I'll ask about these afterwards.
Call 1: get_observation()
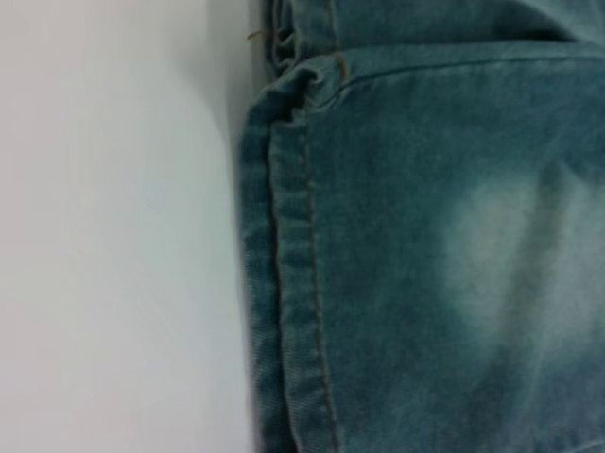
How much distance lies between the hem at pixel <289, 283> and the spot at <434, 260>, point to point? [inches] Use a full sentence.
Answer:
Measured in 3D, the distance from the hem at pixel <289, 283> to the spot at <434, 260> is 3.0 inches.
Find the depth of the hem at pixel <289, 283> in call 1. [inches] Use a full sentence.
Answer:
Relative to the camera, the hem at pixel <289, 283> in call 1 sits at a depth of 8.2 inches.
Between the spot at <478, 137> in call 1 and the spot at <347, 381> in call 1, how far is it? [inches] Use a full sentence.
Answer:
The spot at <478, 137> in call 1 lies at a distance from the spot at <347, 381> in call 1 of about 5.2 inches.
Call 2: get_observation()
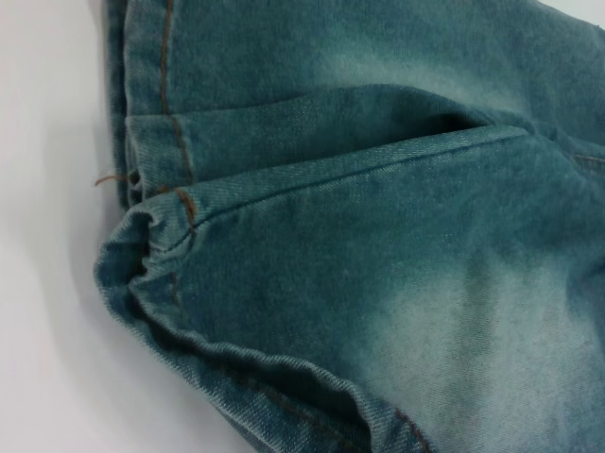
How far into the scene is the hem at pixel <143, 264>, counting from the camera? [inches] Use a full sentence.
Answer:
The scene depth at the hem at pixel <143, 264> is 7.1 inches.
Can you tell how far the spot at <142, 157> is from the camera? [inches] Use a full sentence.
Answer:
From where the picture was taken, the spot at <142, 157> is about 6.9 inches away.
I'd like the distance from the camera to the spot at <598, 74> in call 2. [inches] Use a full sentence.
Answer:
Measured from the camera, the spot at <598, 74> in call 2 is 15.1 inches away.
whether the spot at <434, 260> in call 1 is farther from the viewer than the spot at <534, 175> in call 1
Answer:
no
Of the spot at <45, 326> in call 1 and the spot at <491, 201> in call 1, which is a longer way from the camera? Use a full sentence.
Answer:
Of the pair the spot at <45, 326> in call 1 and the spot at <491, 201> in call 1, the one farther out is the spot at <491, 201> in call 1.
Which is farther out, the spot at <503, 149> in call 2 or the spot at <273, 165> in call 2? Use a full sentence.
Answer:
Looking at the spot at <503, 149> in call 2 and the spot at <273, 165> in call 2, the one further back is the spot at <503, 149> in call 2.
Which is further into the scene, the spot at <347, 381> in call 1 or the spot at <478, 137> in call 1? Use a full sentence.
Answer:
Depth comparison of the spot at <347, 381> in call 1 and the spot at <478, 137> in call 1: the farther is the spot at <478, 137> in call 1.
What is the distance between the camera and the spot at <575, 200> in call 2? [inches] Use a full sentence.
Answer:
Measured from the camera, the spot at <575, 200> in call 2 is 12.3 inches away.
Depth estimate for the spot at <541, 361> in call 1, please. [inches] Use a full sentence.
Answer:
Looking through the camera, the spot at <541, 361> in call 1 is about 11.0 inches away.
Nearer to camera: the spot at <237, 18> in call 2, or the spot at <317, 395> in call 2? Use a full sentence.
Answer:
Between the spot at <237, 18> in call 2 and the spot at <317, 395> in call 2, the one that comes first in depth is the spot at <317, 395> in call 2.
